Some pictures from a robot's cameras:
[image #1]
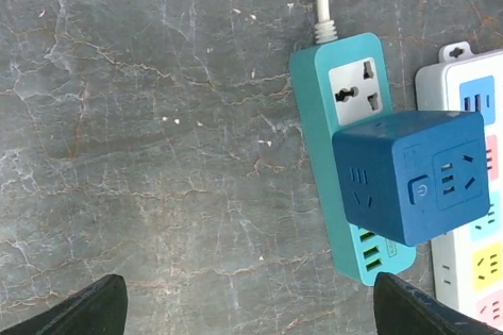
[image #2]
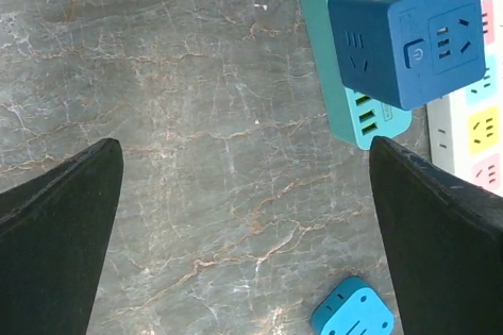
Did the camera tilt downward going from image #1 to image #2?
Yes.
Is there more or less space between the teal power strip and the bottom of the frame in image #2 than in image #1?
More.
